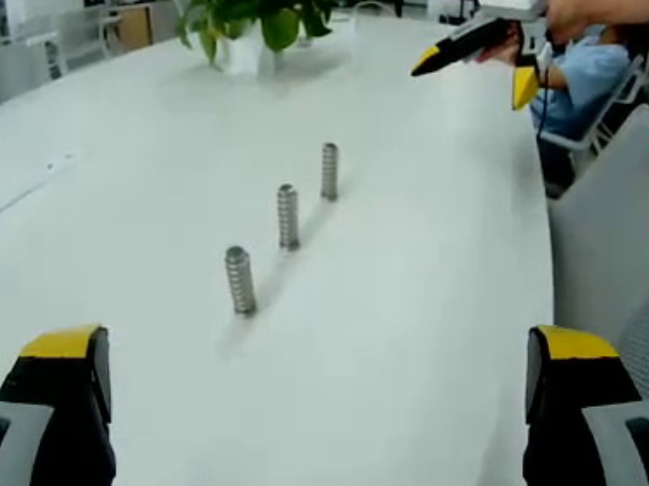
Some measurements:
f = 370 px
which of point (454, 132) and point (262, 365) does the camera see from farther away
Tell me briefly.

My answer is point (454, 132).

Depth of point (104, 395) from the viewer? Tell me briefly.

Looks like 8.0 cm.

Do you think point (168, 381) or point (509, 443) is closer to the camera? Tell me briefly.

The nearer one is point (509, 443).

